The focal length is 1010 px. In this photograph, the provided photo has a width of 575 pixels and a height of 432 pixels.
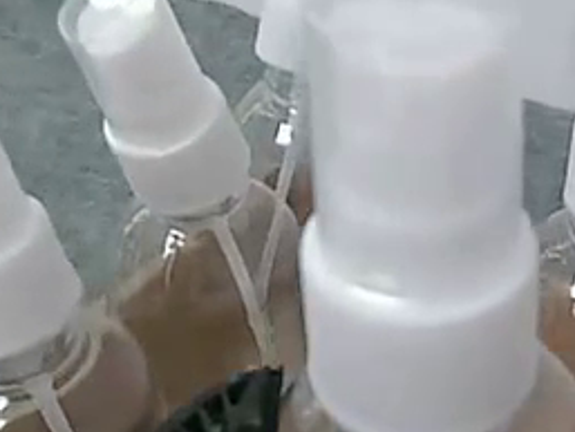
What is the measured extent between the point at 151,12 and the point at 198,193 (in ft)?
0.122

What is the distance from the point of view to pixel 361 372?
10.6 cm

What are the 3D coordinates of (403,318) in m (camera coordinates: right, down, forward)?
(0.012, 0.010, 0.101)

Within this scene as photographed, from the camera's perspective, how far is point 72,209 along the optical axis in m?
0.363

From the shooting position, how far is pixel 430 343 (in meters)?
0.102

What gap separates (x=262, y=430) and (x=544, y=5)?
0.918 feet

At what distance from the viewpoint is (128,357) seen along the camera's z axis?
0.662 feet

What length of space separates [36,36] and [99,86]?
0.278 meters

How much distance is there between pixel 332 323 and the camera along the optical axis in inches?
4.18

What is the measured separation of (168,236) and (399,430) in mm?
107

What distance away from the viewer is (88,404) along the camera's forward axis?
7.54 inches

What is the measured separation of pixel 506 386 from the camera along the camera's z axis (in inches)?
4.23

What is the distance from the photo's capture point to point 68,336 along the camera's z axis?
0.607 ft

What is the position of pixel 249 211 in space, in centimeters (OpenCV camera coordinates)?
(-0.8, -0.1, 21.5)

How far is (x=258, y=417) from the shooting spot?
12.1 centimetres

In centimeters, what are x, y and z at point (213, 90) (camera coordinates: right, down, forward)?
(-1.4, -2.4, 19.4)

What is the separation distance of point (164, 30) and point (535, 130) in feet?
0.757
